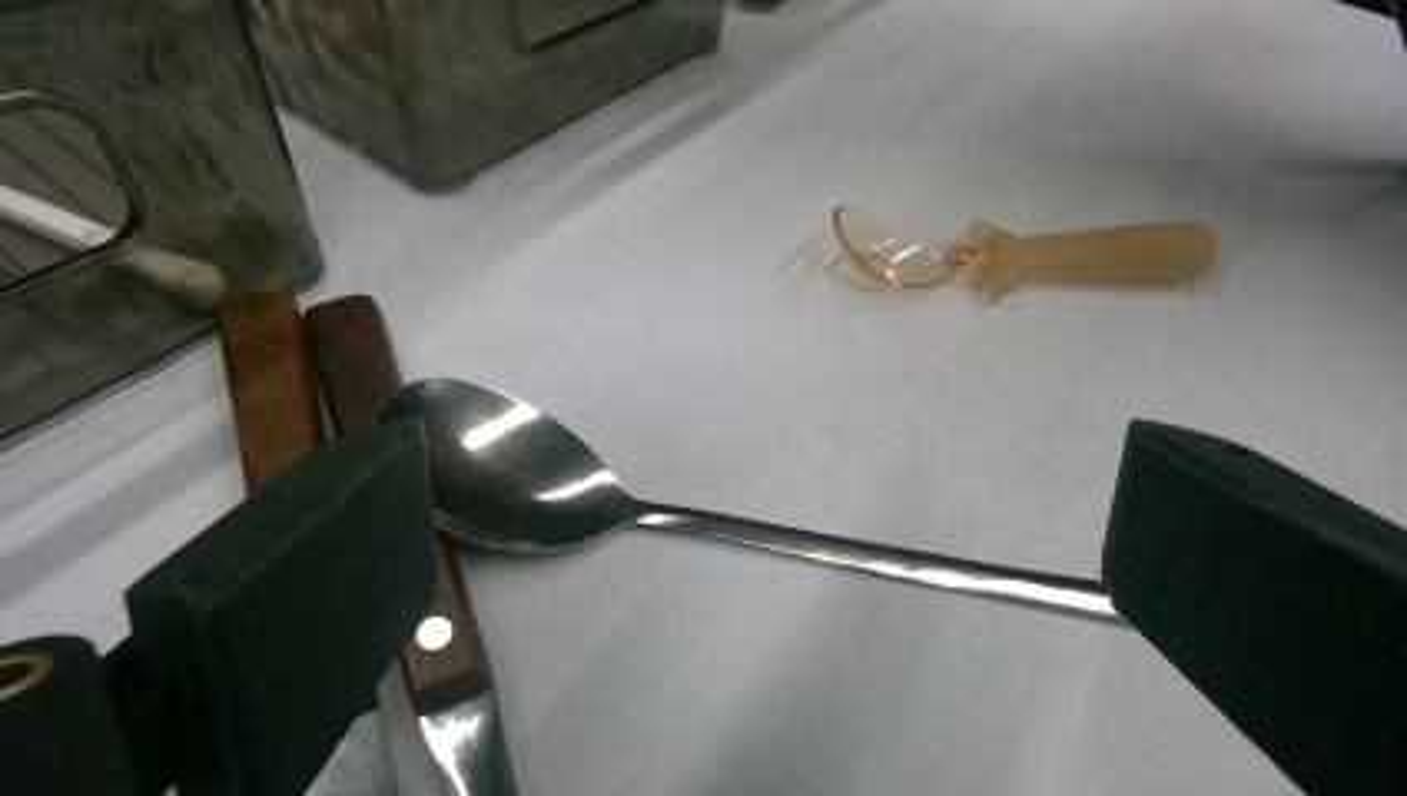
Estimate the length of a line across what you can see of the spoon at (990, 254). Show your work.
Real span ≈ 11.4 cm
Edges: (842, 248), (1210, 265)
Apparent span = sqrt((1210 - 842)^2 + (265 - 248)^2) = 368 px
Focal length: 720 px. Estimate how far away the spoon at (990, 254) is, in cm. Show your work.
Distance = focal length * real span / apparent span = 720 * 11.4 / 368 = 22.3 cm
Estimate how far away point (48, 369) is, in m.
0.141
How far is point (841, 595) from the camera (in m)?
0.146
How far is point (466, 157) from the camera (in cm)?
20.9
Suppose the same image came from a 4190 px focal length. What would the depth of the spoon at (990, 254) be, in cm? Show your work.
Distance = focal length * real span / apparent span = 4190 * 11.4 / 368 = 129.8 cm
